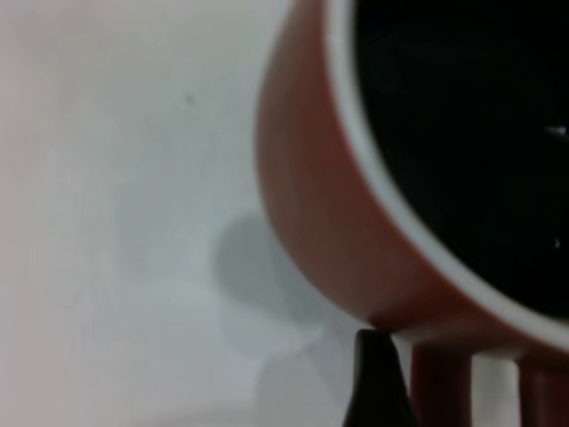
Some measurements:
From this vantage point, how far off is pixel <220, 100>?
1: 8.2 cm
2: 72.0 cm
3: 34.9 cm
4: 16.9 cm
Answer: 4: 16.9 cm
From this vantage point, how far off is pixel <42, 221>?
1: 16.2 cm
2: 34.8 cm
Answer: 1: 16.2 cm
From this vantage point, how far off is pixel <201, 193>?
1: 16.7 cm
2: 2.6 cm
3: 9.0 cm
4: 4.9 cm
Answer: 1: 16.7 cm
From this vantage point, how far off is pixel <38, 197>?
1: 16.2 cm
2: 34.0 cm
Answer: 1: 16.2 cm
From this vantage point, how far off is pixel <225, 221>?
1: 16.7 cm
2: 7.9 cm
Answer: 1: 16.7 cm
From this vantage point, how far off is pixel <179, 41>?
1: 9.3 cm
2: 16.9 cm
Answer: 2: 16.9 cm
the depth at pixel <169, 117>?
1: 65.0 cm
2: 16.7 cm
3: 33.0 cm
4: 128.1 cm
Answer: 2: 16.7 cm
